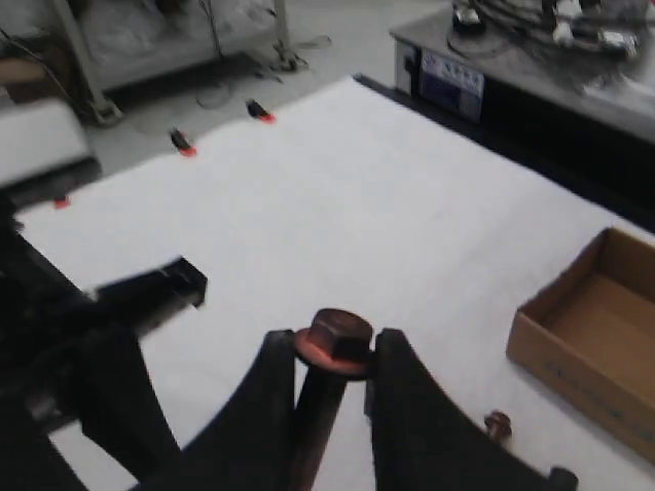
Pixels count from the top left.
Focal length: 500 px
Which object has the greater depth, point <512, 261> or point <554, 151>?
Point <554, 151>.
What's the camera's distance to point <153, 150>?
About 2.19 metres.
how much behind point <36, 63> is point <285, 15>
About 0.50 metres.
